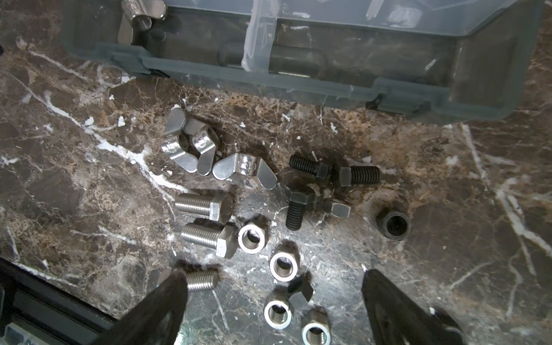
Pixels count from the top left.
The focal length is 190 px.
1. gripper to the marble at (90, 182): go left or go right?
left
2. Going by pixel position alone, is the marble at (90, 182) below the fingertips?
No.
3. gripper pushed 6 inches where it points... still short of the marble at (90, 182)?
No
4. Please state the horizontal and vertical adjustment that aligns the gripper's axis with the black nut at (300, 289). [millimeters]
Shift 19 millimeters right and 59 millimeters down.
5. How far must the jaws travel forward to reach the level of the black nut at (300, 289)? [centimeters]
Approximately 3.6 centimeters.
